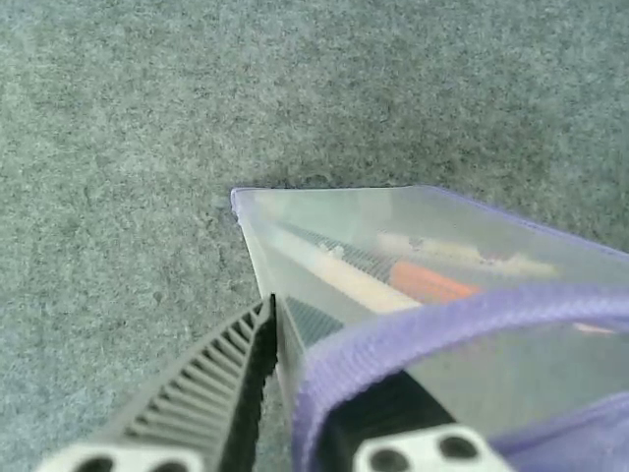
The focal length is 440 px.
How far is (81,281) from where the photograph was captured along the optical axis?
0.269m

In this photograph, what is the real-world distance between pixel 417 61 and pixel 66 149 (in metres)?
0.231

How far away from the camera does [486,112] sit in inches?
11.99

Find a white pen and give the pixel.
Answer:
(334,275)

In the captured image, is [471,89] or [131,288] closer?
[131,288]

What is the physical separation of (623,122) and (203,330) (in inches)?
12.78

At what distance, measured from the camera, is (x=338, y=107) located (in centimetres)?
29.2

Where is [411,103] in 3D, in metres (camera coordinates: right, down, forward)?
(0.066, -0.089, 0.298)

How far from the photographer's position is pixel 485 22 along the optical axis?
1.005 ft

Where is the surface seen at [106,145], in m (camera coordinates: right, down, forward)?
(-0.126, -0.056, 0.273)

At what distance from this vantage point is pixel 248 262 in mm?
282

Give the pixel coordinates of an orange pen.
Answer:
(432,283)

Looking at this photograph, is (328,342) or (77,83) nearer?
(328,342)

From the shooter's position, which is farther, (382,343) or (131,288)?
(131,288)

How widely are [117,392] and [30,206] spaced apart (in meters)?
0.123

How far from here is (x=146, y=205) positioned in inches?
10.82

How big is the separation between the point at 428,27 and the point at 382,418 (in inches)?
11.24

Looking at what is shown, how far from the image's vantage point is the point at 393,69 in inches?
11.70

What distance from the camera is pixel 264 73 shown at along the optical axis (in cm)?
28.6
